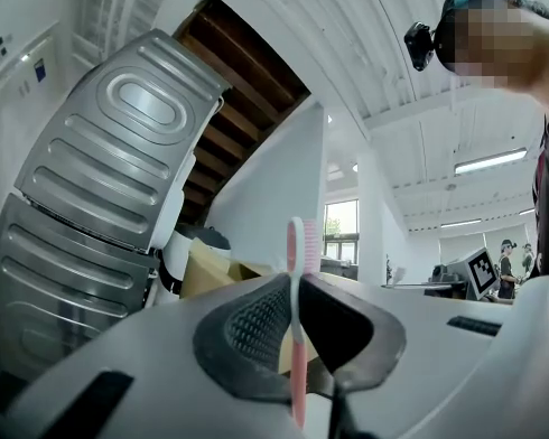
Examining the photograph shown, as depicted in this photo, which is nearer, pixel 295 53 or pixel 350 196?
pixel 295 53

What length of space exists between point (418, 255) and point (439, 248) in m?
0.790

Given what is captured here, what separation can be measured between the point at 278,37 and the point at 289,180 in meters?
1.141

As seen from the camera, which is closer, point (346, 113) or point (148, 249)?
point (148, 249)

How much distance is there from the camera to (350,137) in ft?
5.375

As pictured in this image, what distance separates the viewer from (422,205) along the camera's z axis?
3.183 m

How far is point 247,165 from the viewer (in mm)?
2045

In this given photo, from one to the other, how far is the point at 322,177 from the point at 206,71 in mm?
974

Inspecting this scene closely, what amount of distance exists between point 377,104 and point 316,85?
2.633ft

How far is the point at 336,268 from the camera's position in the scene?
4.552 ft

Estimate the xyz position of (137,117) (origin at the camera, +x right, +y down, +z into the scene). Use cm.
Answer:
(-47.8, -32.6, 42.9)

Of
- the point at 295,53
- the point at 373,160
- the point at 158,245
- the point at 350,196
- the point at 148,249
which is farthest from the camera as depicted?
the point at 350,196

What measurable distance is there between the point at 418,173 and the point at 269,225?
2736 millimetres

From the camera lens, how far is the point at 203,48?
919 millimetres

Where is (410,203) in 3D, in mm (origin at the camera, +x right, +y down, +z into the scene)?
(3119, -281, 3203)

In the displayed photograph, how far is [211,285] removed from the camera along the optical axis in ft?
1.766

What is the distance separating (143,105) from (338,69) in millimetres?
1584

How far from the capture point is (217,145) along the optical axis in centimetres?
157.2

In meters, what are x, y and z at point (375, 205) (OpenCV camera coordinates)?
(1.084, -0.126, 1.631)

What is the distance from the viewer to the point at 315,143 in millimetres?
1293

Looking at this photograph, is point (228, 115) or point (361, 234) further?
point (361, 234)

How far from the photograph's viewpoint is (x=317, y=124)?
1351 millimetres

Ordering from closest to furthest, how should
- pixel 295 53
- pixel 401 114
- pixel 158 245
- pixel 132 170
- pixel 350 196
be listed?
1. pixel 132 170
2. pixel 158 245
3. pixel 295 53
4. pixel 401 114
5. pixel 350 196
